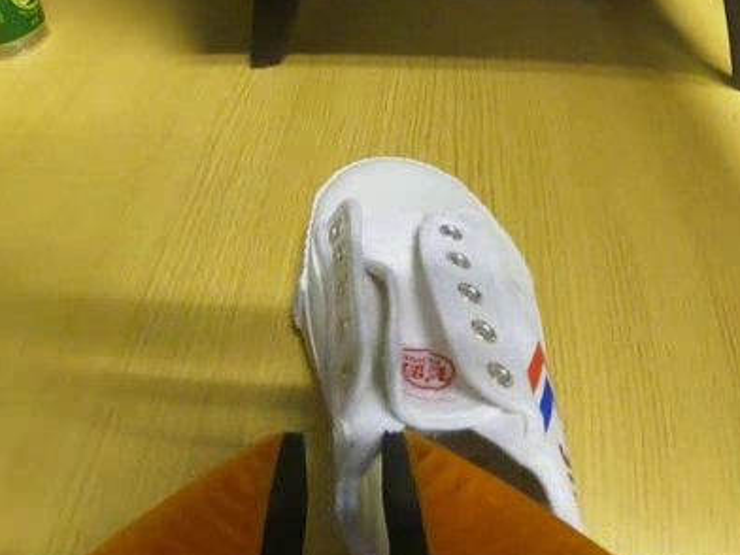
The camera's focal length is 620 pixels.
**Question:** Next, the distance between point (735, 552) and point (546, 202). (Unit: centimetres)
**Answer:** 20.8

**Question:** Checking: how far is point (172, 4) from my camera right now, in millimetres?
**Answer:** 428

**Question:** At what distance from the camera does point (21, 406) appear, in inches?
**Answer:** 9.2

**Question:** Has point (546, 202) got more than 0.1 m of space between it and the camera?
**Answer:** yes

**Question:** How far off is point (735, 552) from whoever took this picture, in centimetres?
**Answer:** 18.9

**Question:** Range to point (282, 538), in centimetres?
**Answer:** 10.3

